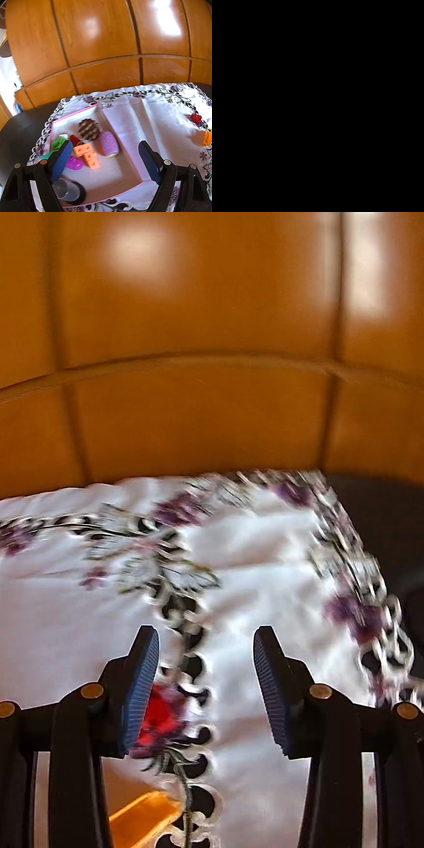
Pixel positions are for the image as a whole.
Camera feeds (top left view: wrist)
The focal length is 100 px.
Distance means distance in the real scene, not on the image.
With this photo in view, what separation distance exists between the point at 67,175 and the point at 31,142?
0.25 metres

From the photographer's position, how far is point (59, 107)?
477 millimetres

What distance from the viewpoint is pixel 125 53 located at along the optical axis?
1.496ft

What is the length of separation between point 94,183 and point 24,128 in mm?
490

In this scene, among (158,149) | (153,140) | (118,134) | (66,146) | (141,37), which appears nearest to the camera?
(66,146)

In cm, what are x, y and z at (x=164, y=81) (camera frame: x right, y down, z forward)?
(35.8, -15.6, 53.7)

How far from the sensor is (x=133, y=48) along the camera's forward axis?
43.9cm

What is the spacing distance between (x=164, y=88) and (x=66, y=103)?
0.51 metres

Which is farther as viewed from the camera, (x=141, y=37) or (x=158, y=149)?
(x=141, y=37)

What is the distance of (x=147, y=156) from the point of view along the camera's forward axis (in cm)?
8.0

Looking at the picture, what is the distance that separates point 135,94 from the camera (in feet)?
1.43

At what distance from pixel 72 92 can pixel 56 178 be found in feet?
1.82

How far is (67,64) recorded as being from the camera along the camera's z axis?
47.7cm

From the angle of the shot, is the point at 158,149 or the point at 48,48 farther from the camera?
the point at 48,48

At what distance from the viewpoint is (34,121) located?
43.8 cm

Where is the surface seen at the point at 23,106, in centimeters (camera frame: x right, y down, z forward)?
(-68.0, -1.6, 62.4)

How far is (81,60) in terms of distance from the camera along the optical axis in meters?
0.47
